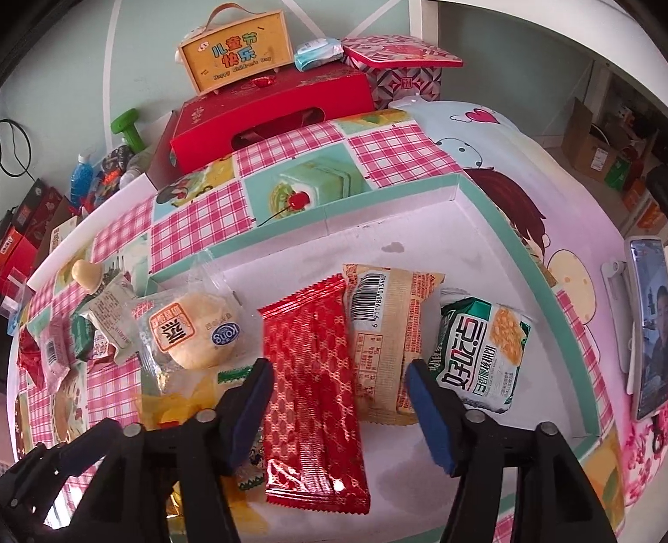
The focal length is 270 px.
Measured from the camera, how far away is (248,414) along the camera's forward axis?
0.264 feet

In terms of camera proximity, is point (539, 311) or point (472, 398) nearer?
point (472, 398)

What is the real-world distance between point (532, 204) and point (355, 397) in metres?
0.244

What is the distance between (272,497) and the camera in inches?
3.93

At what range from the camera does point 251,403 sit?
8.5 centimetres

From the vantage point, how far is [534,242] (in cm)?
18.6

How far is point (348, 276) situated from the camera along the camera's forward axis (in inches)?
6.56

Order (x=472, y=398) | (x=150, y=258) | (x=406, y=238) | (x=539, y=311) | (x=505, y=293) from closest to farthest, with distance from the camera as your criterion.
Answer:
(x=472, y=398), (x=539, y=311), (x=505, y=293), (x=406, y=238), (x=150, y=258)

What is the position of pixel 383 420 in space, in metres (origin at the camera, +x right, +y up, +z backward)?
(0.025, -0.075, -0.119)

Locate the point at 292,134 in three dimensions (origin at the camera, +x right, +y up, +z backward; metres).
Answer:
(-0.052, 0.174, -0.304)

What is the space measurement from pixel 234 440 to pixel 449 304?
0.133 meters

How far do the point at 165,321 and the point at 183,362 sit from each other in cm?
2.9

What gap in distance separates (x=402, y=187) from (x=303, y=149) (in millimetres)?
134

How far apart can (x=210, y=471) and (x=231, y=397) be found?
0.037 m

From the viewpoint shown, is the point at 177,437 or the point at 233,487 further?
the point at 233,487

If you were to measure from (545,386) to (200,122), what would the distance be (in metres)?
0.519

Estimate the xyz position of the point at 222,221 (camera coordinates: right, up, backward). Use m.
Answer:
(-0.114, 0.053, -0.254)

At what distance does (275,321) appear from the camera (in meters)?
0.152

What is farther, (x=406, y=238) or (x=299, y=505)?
(x=406, y=238)

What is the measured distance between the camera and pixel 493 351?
125 millimetres

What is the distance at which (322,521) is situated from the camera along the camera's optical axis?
113 millimetres

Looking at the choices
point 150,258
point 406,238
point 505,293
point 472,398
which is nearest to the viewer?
point 472,398

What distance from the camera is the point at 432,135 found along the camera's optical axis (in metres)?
0.281
